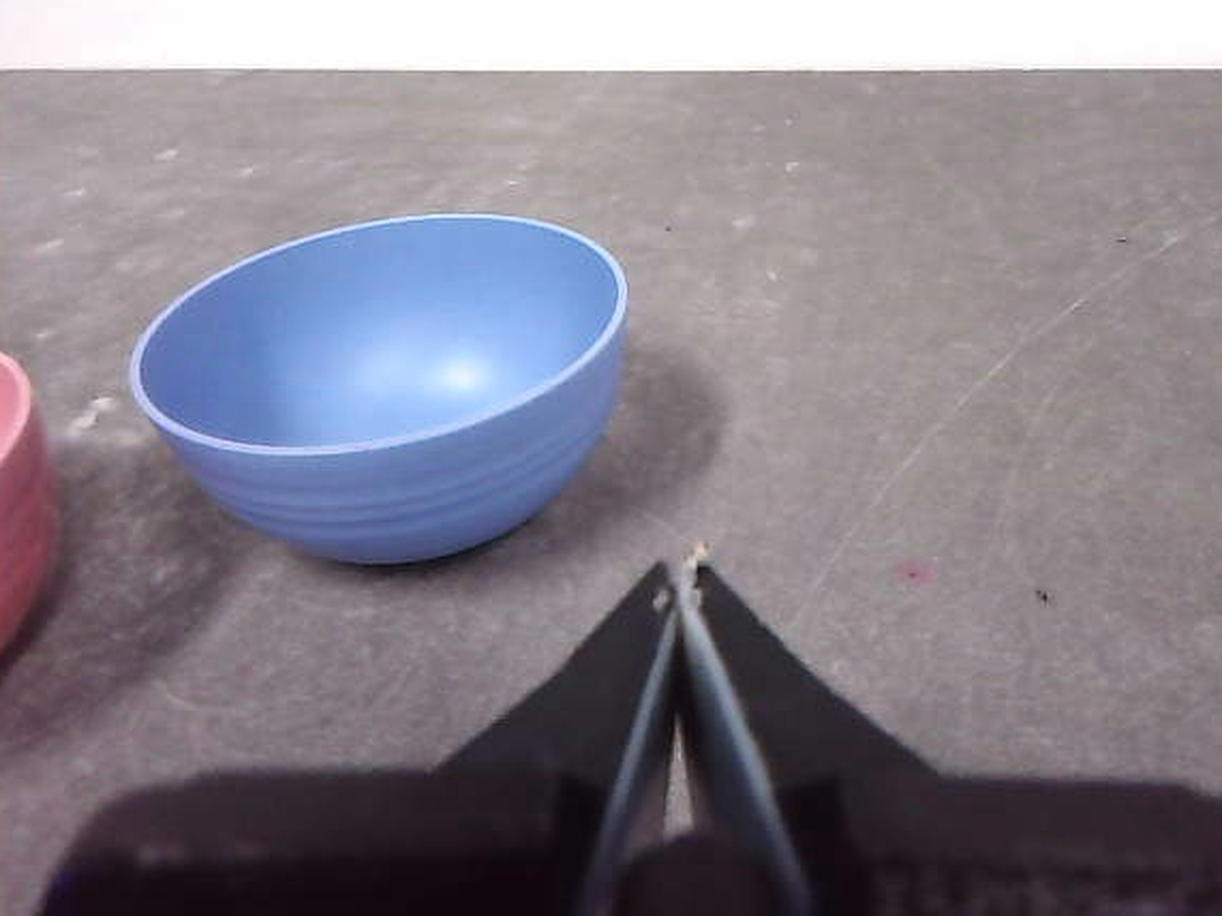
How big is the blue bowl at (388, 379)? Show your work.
Actual size ≈ 12.6 cm
Edges: (151, 422), (621, 363)
Size in pixels = √((621 − 151)² + (422 − 363)²) = 474 px
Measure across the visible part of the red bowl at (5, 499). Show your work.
Actual size ≈ 7.4 cm
Edges: (19, 367), (19, 632)
Size in pixels = 632 − 367 = 265 px
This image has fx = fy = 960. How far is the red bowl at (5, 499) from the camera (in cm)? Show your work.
Distance from the camera = focal length × actual size ÷ size in pixels = 960 × 7.4 ÷ 265 = 26.8 cm
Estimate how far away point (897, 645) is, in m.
0.27
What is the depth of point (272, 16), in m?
0.80
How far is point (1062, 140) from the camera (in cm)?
58.8
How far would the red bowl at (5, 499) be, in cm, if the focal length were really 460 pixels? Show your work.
Distance from the camera = focal length × actual size ÷ size in pixels = 460 × 7.4 ÷ 265 = 12.8 cm
